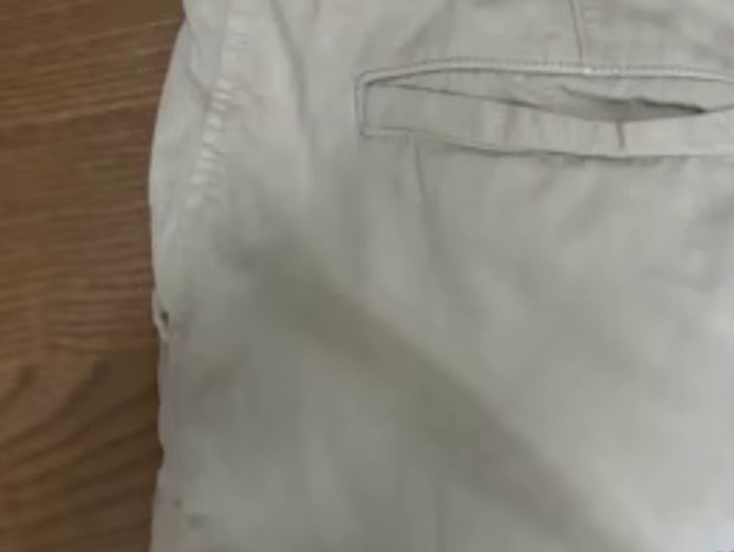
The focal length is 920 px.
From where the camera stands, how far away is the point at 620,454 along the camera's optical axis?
32.0 centimetres

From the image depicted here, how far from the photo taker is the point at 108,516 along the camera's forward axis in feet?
1.090

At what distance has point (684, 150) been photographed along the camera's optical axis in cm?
31.8

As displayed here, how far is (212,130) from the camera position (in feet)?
1.080

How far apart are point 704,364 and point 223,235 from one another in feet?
0.559

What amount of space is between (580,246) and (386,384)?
0.082 meters

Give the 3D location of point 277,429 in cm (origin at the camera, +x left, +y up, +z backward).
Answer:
(3.3, -5.5, -32.8)

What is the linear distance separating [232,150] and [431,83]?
7.5 centimetres

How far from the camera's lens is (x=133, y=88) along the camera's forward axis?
0.331 meters

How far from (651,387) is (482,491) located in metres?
0.067

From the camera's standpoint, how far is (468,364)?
1.060ft

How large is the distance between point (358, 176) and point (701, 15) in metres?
0.127

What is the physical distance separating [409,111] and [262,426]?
0.124 m

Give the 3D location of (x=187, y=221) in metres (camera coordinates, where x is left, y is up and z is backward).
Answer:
(0.066, 0.020, -0.330)

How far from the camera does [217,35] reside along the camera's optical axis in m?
0.329

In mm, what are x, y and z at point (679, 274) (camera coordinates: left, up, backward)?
(-104, 1, -318)

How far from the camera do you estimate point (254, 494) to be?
32.8 centimetres

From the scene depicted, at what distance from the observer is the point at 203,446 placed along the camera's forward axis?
12.98 inches
